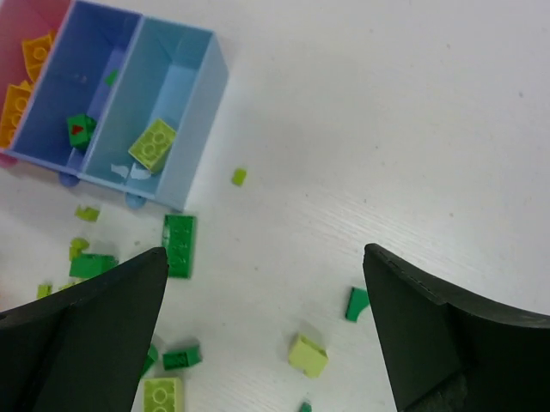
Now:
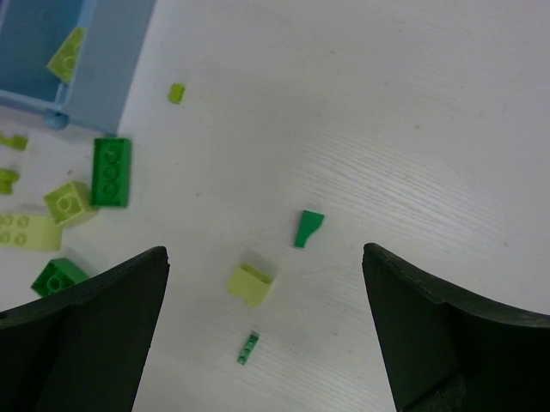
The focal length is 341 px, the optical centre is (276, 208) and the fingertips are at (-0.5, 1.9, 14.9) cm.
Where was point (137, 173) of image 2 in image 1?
[200, 247]
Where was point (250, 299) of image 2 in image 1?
[308, 369]
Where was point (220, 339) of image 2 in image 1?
[275, 406]
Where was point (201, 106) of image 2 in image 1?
[260, 188]
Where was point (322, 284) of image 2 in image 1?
[371, 355]
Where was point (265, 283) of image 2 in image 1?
[321, 355]
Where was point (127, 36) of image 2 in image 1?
[201, 129]
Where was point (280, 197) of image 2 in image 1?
[331, 273]
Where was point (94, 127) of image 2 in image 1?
[165, 204]
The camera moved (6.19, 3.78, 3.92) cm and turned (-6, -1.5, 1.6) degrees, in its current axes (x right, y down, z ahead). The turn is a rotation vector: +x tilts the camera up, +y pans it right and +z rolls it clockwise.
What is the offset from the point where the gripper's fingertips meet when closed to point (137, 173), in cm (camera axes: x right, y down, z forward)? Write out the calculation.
In image 1: (200, 247)
Lens distortion: small
With the camera's turn undone = (200, 247) rotated by (6, 1.5, -1.6) degrees = (210, 213)
Disparity in x = 210 - 137 = 73 px
Pixels from centre = 210 - 276 = -66 px
Depth = (focal length × move right - pixels from centre × move ahead) / disparity = (341 × 6.19 - (-66) × 3.92) / 73 = (2110.79 - (-258.72)) / 73 = 2369.51 / 73 = 32.5 cm
Right of the camera ≈ -13.4 cm
Down from the camera ≈ -3.3 cm
Offset = (right, down, depth) - fingertips = (-13.4, -3.3, 32.5) - (-0.5, 1.9, 14.9) = (-12.9, -5.2, 17.6) cm
Would the fingertips close on that exact spot? no
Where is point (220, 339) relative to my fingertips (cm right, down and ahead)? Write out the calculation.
In image 1: (275, 406)
Lens distortion: small
With the camera's turn undone = (275, 406) rotated by (6, 1.5, -1.6) degrees = (289, 361)
Disparity in x = 289 - 220 = 69 px
Pixels from centre = 289 - 276 = 13 px
Depth = (focal length × move right - pixels from centre × move ahead) / disparity = (341 × 6.19 - 13 × 3.92) / 69 = (2110.79 - 50.96) / 69 = 2059.83 / 69 = 29.9 cm
Right of the camera = (x - centre x) × depth / focal length = (220 - 276) × 29.9 / 341 = -4.9 cm
Down from the camera = (y - centre y) × depth / focal length = (339 - 208) × 29.9 / 341 = 11.5 cm
Offset = (right, down, depth) - fingertips = (-4.9, 11.5, 29.9) - (-0.5, 1.9, 14.9) = (-4.4, 9.6, 15.0) cm
Would the fingertips close on that exact spot? no
